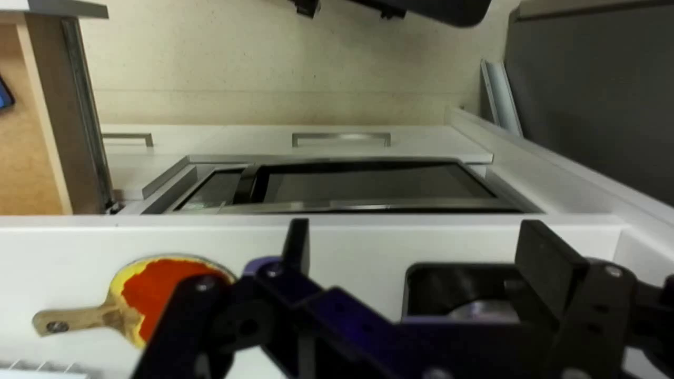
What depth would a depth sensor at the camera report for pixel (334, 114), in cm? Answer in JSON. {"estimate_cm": 120.7}
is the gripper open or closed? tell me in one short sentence the gripper is open.
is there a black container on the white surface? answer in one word yes
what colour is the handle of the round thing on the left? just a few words light wooden brown
